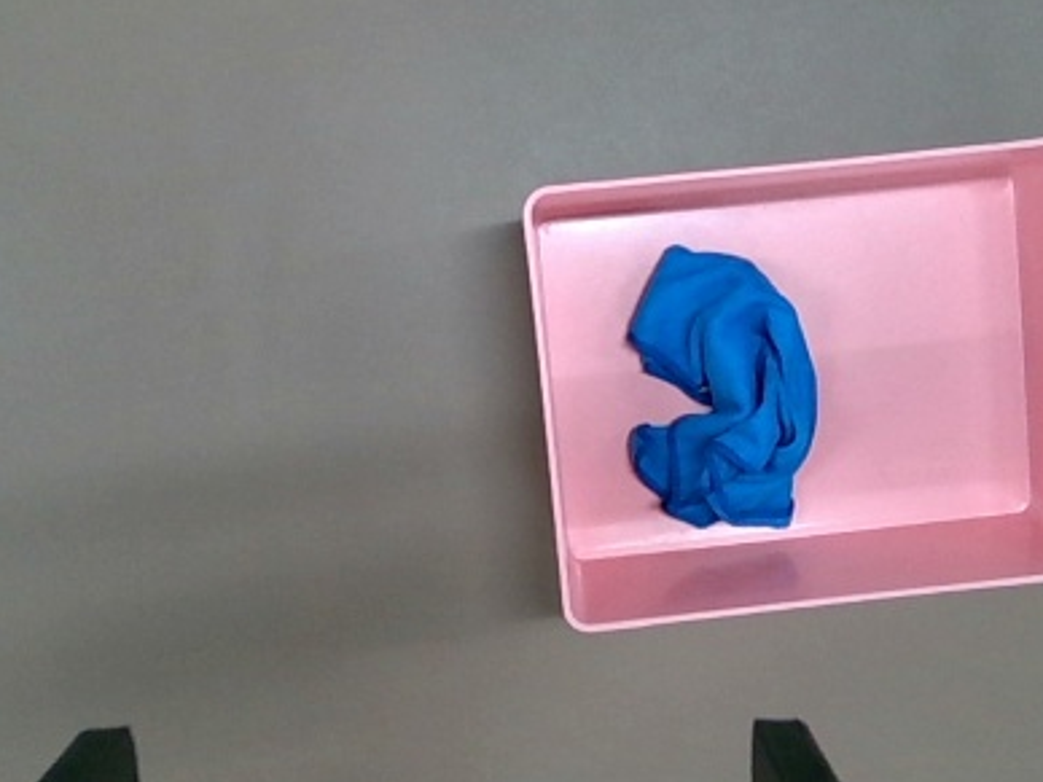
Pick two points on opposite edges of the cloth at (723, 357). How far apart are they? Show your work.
Actual size ~ 15.9 cm
Opposite edges: (723, 256), (723, 519)
Size in pixels = 519 - 256 = 263 px
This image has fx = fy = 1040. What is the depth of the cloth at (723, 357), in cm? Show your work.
Distance from the camera = focal length * actual size / size in pixels = 1040 * 15.9 / 263 = 62.9 cm
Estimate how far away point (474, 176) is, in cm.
63.5
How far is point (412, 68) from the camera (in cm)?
62.8
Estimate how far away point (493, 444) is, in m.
0.653
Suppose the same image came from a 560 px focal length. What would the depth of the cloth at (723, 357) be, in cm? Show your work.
Distance from the camera = focal length * actual size / size in pixels = 560 * 15.9 / 263 = 33.9 cm
